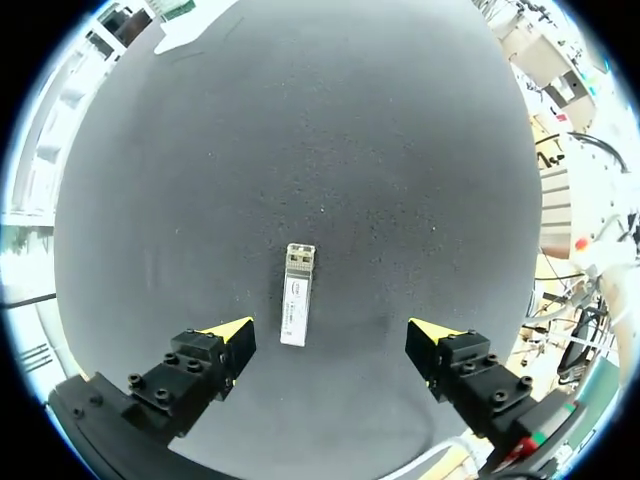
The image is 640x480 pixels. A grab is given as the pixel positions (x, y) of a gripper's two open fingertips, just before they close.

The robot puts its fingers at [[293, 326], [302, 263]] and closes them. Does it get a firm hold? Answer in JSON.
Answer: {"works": false, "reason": "too_narrow"}

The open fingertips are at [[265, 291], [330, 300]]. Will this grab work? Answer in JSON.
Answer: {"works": true}

